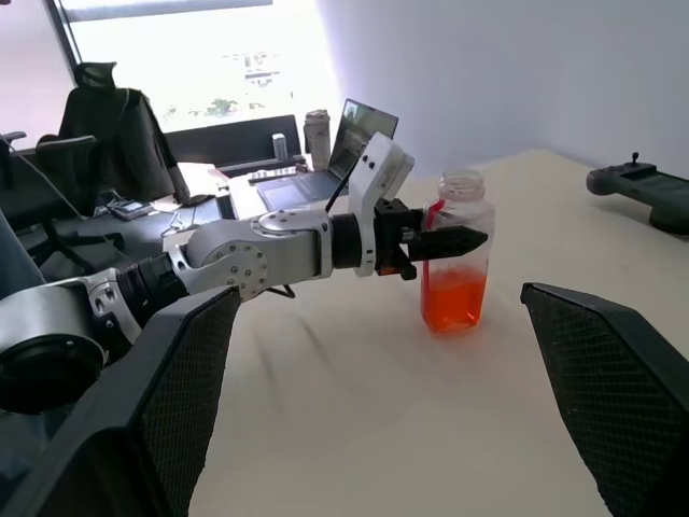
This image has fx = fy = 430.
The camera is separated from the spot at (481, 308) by 42.5 cm.
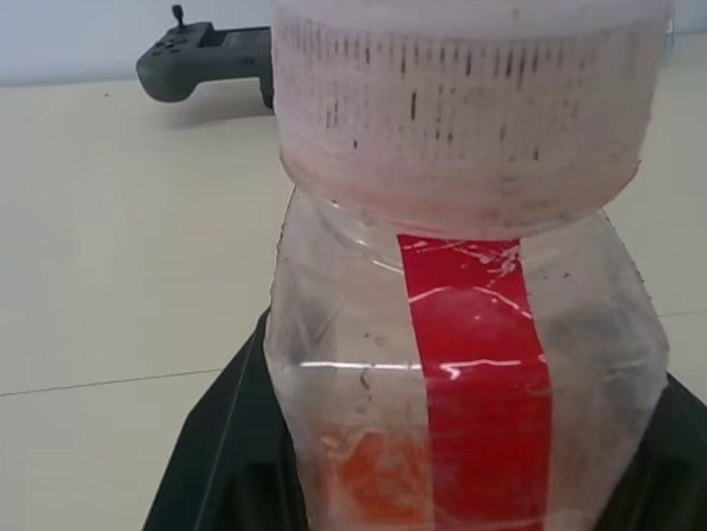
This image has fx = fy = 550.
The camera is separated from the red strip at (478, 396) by 5.4 cm.
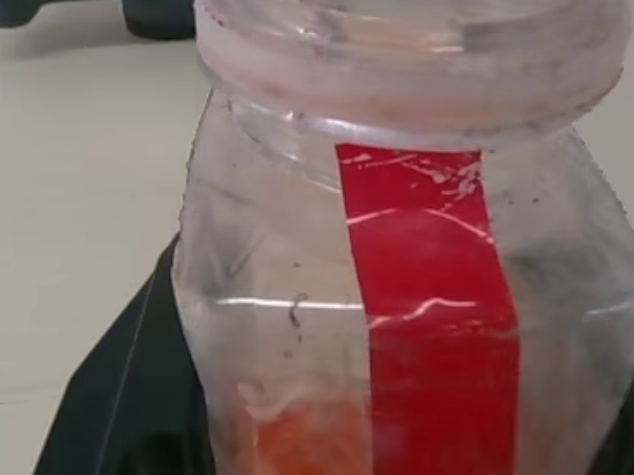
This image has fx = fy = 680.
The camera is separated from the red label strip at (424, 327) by 5.7 cm.
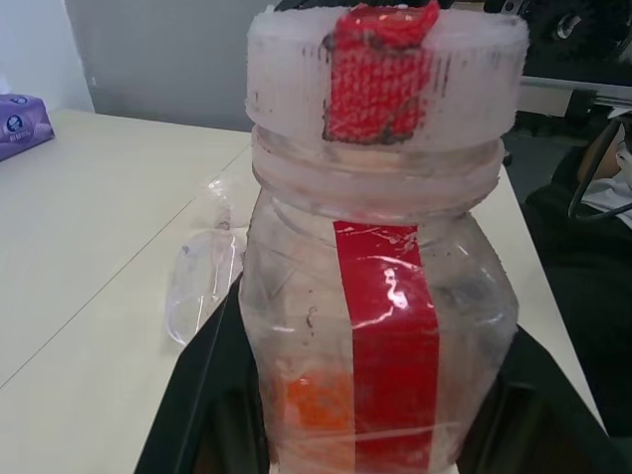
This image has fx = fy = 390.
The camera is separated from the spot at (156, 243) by 40.4 cm.
